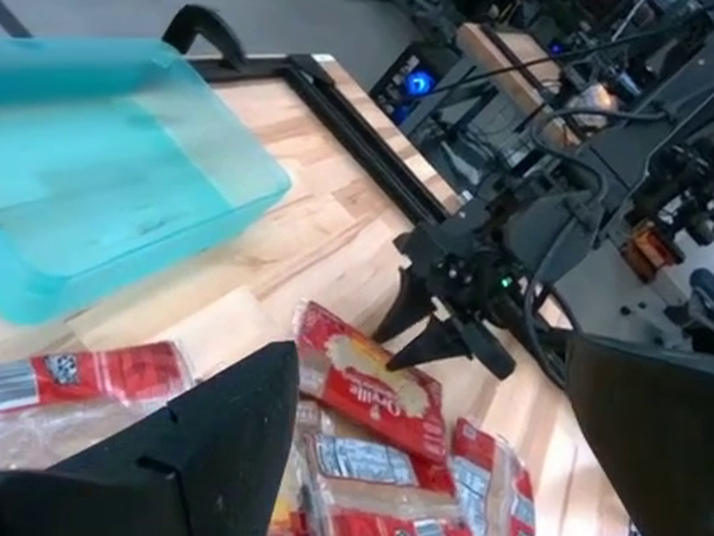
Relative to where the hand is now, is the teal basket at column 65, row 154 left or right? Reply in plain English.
The answer is left.
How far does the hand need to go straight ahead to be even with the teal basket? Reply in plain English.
The teal basket is 35.2 cm ahead.
